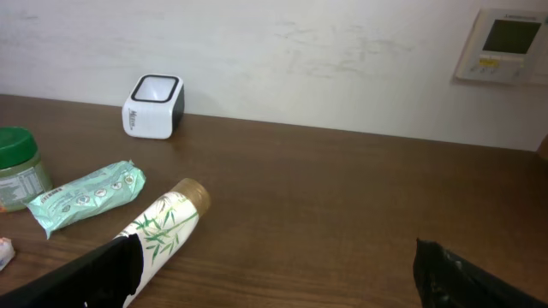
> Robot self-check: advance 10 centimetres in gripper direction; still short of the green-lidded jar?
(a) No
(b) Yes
(b) Yes
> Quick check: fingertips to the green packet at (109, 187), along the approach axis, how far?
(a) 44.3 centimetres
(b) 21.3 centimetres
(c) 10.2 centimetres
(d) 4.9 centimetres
(b) 21.3 centimetres
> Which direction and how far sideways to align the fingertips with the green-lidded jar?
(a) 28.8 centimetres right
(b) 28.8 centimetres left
(b) 28.8 centimetres left
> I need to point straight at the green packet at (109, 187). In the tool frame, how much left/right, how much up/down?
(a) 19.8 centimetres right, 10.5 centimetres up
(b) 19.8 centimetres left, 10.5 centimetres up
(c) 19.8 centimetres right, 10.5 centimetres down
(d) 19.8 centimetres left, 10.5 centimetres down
(d) 19.8 centimetres left, 10.5 centimetres down
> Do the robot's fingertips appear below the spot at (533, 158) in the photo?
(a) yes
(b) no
(a) yes
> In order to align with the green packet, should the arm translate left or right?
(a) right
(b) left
(b) left
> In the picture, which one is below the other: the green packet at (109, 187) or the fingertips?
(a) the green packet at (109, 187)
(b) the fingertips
(b) the fingertips
